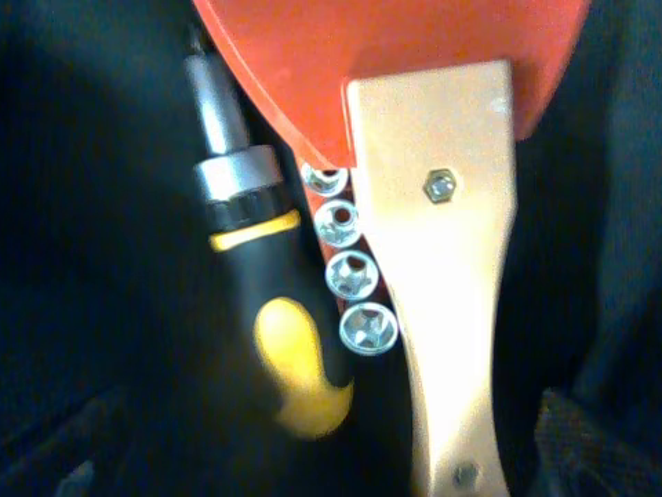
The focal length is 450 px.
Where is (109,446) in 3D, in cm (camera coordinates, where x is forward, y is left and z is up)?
(8.7, 4.3, -3.9)

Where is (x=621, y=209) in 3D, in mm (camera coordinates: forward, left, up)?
(119, -78, 11)

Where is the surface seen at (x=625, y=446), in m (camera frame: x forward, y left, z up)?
(0.068, -0.045, -0.030)

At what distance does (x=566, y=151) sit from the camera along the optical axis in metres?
0.117

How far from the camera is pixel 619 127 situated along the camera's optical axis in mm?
113

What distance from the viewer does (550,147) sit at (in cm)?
11.7

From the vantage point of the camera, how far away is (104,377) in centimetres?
12.9

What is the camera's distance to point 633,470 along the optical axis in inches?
2.58

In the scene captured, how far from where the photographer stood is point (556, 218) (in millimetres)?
122

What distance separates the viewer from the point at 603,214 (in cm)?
12.0

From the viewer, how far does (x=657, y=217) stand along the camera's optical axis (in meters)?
0.118

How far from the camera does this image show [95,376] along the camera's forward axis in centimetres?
12.9
